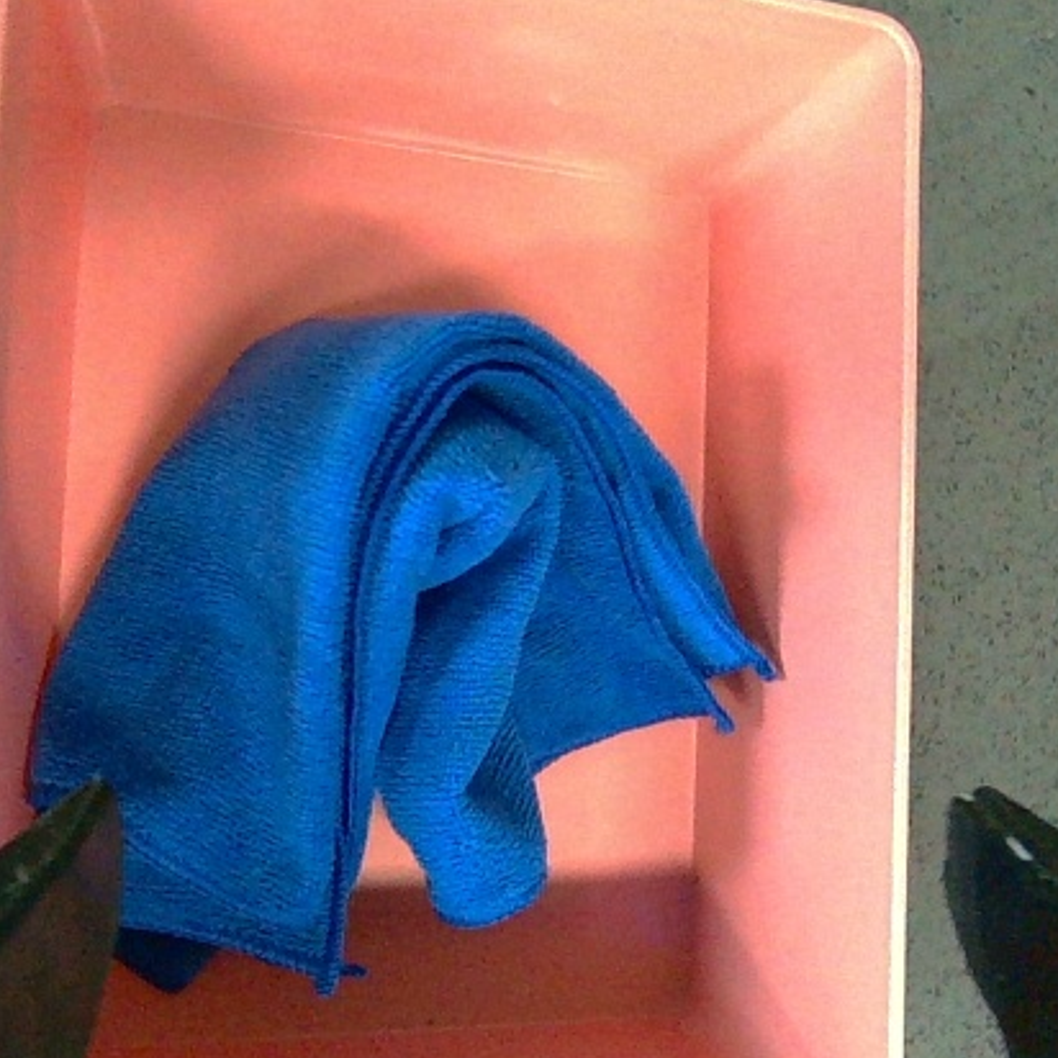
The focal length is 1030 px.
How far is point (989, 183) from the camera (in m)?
0.425
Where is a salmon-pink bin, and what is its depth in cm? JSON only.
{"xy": [817, 599], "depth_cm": 31.3}
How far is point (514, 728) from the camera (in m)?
0.301
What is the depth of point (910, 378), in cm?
28.2
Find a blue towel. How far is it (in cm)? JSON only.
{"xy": [381, 625], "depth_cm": 26.9}
